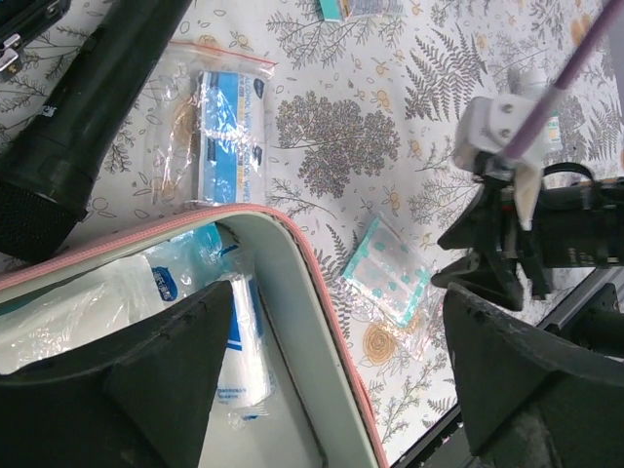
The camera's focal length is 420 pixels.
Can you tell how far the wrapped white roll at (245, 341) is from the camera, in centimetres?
Maybe 26.1 cm.
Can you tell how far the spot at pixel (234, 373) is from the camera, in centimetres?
Maybe 26.2 cm.
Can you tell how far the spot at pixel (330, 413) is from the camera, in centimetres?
Maybe 28.5 cm.
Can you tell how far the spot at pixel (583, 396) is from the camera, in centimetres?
Maybe 5.9 cm.
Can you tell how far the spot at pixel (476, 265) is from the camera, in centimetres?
Maybe 30.5 cm.
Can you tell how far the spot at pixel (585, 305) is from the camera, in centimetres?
Maybe 57.8 cm.
